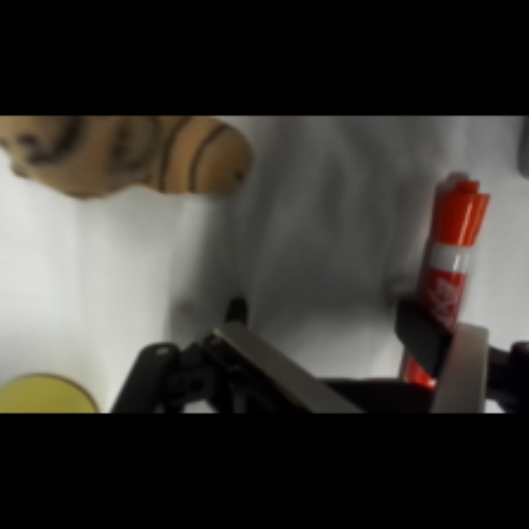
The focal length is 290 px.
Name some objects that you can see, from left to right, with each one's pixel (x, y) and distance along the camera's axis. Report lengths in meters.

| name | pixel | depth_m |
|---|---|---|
| brown striped toy | [81, 157] | 0.058 |
| red marker | [461, 213] | 0.130 |

